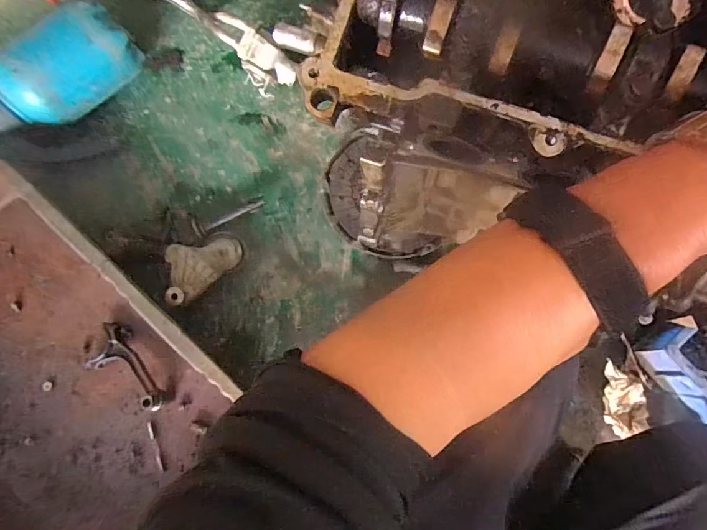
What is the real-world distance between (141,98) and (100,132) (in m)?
0.095

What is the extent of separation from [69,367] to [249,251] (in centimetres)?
33.8

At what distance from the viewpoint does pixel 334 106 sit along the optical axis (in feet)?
0.819

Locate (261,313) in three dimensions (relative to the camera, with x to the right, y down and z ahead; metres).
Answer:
(-0.149, 0.082, 0.730)

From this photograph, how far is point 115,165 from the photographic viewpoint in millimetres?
801

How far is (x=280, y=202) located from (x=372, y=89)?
548mm

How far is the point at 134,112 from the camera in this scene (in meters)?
0.819

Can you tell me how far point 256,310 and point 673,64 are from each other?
63.9 centimetres

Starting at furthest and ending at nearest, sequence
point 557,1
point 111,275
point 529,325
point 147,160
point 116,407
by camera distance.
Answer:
point 147,160 → point 116,407 → point 111,275 → point 557,1 → point 529,325

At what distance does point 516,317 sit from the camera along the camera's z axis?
157 millimetres

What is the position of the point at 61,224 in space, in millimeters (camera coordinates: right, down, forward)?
(-428, -60, 672)

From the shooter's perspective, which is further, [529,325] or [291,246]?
[291,246]

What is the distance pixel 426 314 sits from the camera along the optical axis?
6.21 inches

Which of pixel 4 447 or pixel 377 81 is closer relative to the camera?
pixel 377 81

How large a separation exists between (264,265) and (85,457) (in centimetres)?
39.3

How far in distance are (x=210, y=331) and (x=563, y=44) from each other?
631 millimetres

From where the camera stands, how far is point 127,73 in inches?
30.74

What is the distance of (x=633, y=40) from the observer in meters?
0.202

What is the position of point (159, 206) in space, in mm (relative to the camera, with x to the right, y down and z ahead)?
(-331, -100, 772)

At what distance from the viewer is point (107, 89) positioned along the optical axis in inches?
30.65

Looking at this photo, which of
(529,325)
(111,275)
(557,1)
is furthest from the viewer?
(111,275)

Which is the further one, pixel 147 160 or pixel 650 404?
pixel 147 160

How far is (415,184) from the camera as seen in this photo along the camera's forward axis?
49.1cm
